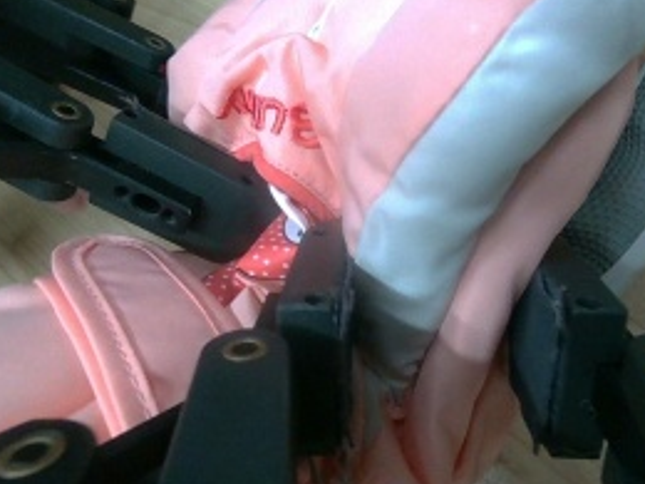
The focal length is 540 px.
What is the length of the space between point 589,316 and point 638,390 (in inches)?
0.42

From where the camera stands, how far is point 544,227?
7.4 centimetres

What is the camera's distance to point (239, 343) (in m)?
0.069

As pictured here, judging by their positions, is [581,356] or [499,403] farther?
[499,403]

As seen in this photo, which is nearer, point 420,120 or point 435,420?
point 420,120

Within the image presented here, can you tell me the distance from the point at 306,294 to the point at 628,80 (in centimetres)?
4.9

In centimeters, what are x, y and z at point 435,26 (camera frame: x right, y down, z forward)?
(1.4, -2.6, 6.5)

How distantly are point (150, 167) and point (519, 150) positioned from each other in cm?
6.4

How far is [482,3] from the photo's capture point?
0.059 metres

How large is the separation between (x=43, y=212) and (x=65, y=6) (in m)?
0.104

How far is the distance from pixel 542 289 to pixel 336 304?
0.098 feet

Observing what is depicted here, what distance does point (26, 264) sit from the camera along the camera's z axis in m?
0.213

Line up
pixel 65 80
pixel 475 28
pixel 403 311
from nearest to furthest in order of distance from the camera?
pixel 475 28, pixel 403 311, pixel 65 80

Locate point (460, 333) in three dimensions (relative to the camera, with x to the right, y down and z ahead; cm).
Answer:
(2.1, 1.4, 8.0)

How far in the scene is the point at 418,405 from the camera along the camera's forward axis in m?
0.086

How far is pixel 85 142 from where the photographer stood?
0.352 ft

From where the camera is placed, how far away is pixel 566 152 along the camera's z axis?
0.068 m

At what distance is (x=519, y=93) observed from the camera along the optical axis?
5.9cm

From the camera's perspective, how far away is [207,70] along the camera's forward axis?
0.102m

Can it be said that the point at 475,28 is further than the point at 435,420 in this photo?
No

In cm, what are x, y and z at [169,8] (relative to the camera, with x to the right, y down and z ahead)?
(-6.4, -9.8, 23.3)

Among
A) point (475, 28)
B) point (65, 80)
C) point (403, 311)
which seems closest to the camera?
point (475, 28)

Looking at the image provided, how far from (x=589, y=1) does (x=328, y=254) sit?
49mm
